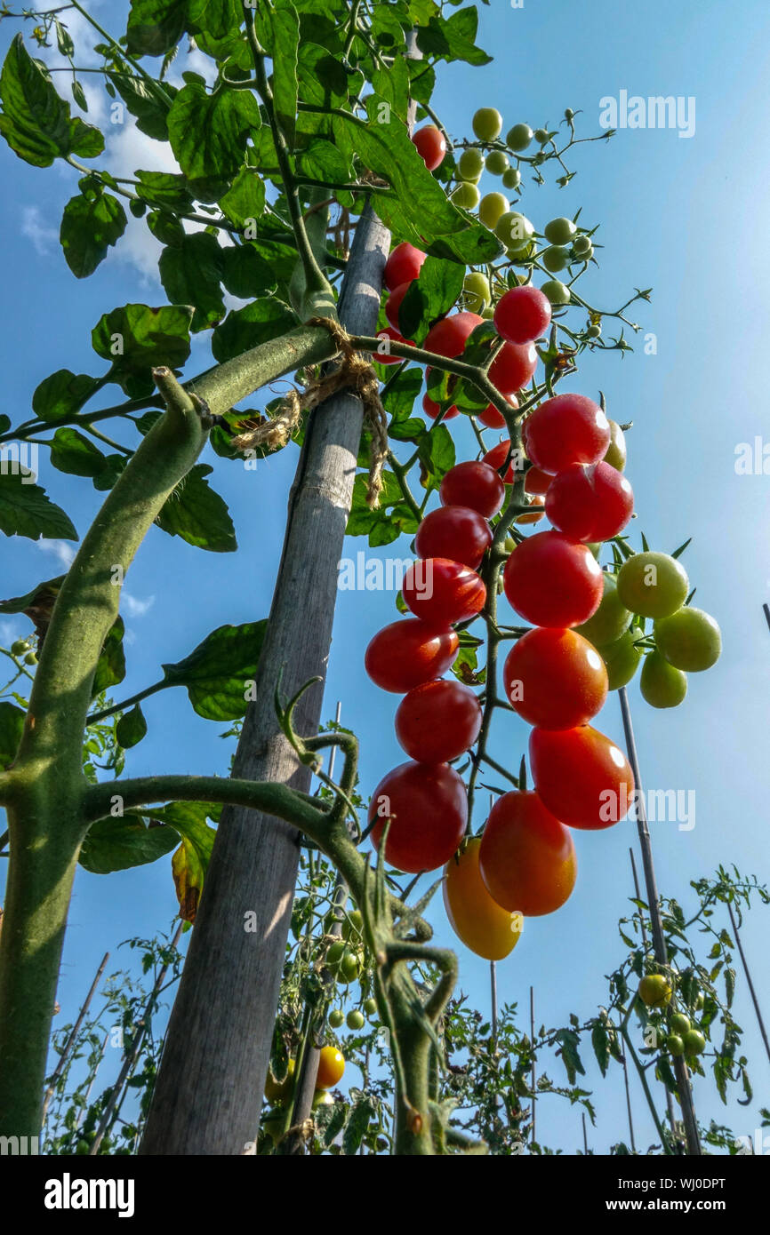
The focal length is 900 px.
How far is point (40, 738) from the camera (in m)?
0.172
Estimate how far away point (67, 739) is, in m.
0.175
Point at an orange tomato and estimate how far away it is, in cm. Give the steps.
Location: (526, 856)
Opposite edges: (510, 793), (541, 912)
Apparent size = √((541 − 510)² + (912 − 793)²) = 123 px
Real size ≈ 3.1 cm
Depth = focal length × real size ÷ apparent size = 900 × 3.1 ÷ 123 = 22.7 cm
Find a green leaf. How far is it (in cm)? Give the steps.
Location: (413, 189)
Opposite edges: (352, 116), (475, 265)
Apparent size = √((475 − 352)² + (265 − 116)²) = 193 px
Real size ≈ 5.6 cm
Depth = focal length × real size ÷ apparent size = 900 × 5.6 ÷ 193 = 26.1 cm
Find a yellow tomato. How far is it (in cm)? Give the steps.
Location: (477, 908)
Opposite edges: (455, 856), (501, 960)
Apparent size = √((501 − 455)² + (960 − 856)²) = 114 px
Real size ≈ 3.1 cm
Depth = focal length × real size ÷ apparent size = 900 × 3.1 ÷ 114 = 24.5 cm
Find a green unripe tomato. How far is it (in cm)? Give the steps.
Location: (605, 617)
Opposite edges: (598, 648), (613, 575)
Apparent size = √((613 − 598)² + (648 − 575)²) = 75 px
Real size ≈ 2.4 cm
Depth = focal length × real size ÷ apparent size = 900 × 2.4 ÷ 75 = 28.8 cm
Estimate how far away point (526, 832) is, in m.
0.227
